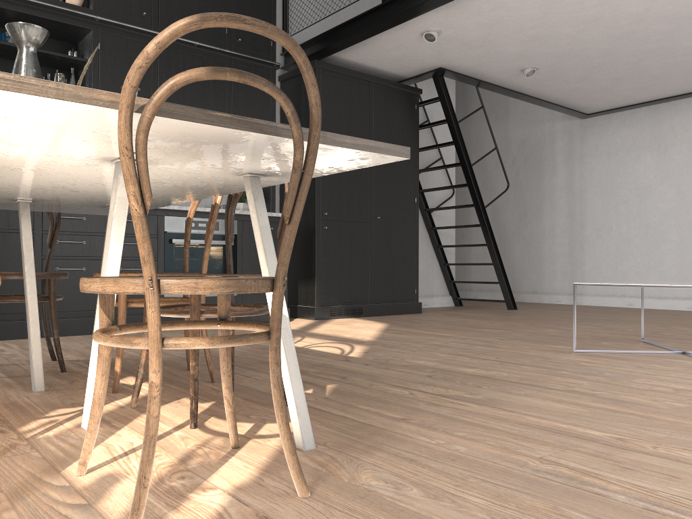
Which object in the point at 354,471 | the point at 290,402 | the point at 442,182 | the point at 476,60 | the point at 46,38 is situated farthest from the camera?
the point at 442,182

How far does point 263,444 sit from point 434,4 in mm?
3864

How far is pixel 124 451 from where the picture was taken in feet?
5.03

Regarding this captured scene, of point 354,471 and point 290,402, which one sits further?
point 290,402

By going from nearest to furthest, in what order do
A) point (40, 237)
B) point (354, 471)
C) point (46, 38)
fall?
point (354, 471)
point (46, 38)
point (40, 237)

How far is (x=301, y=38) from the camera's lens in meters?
6.11

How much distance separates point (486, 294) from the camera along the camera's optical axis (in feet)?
29.7

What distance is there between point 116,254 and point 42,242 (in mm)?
2808

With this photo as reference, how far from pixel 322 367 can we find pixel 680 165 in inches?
235

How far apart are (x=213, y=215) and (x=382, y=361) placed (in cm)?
117

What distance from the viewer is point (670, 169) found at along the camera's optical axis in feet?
23.1

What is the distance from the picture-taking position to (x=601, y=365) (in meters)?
2.94

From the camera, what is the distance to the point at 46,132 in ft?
4.04

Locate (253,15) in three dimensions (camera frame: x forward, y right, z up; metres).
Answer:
(5.29, -0.82, 2.20)

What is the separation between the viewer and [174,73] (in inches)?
190

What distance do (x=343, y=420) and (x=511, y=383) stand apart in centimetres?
92

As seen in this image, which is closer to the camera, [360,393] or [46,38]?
[46,38]

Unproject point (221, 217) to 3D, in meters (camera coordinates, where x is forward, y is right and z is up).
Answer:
(4.87, -1.01, 0.38)

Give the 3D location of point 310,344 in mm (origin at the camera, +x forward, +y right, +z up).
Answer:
(3719, -220, -494)

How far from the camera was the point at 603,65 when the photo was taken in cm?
586

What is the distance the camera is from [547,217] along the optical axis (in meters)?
8.29

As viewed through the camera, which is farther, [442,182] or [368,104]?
[442,182]

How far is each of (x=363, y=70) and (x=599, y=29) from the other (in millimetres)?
2195
